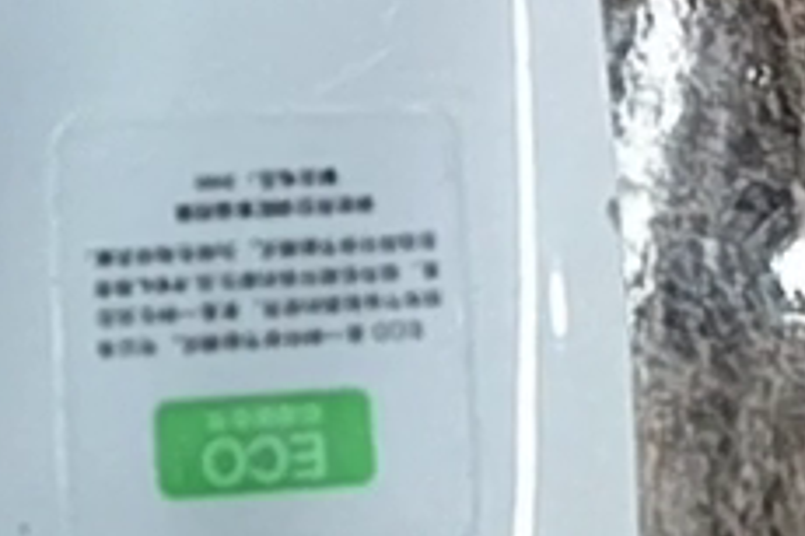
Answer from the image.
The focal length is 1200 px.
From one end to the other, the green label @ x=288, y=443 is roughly 1.5 cm.
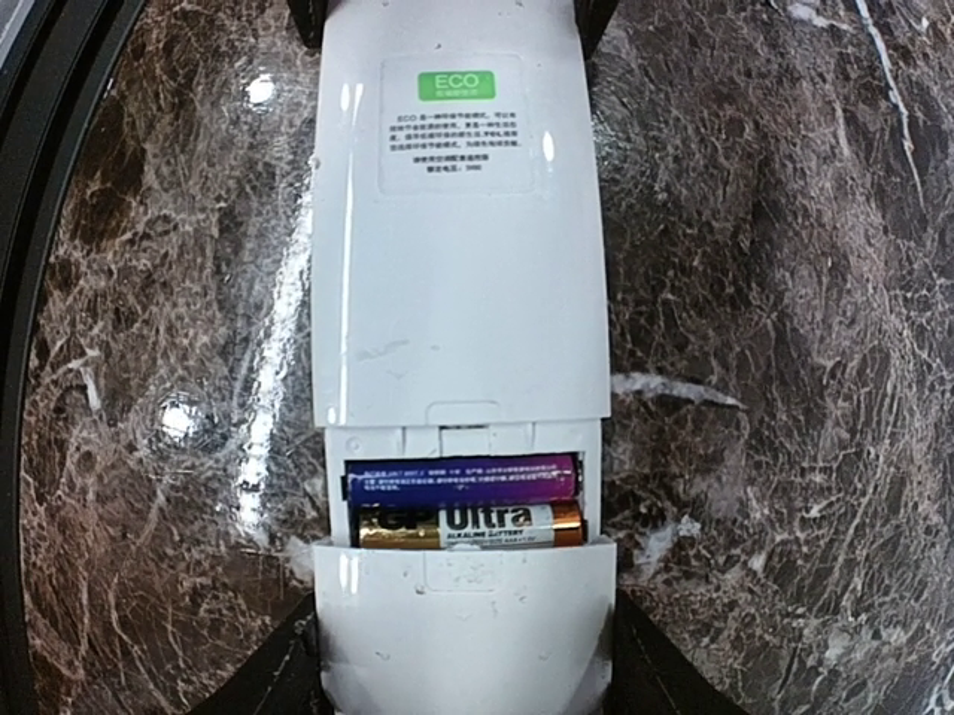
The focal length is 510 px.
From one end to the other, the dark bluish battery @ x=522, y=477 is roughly 4.2 cm.
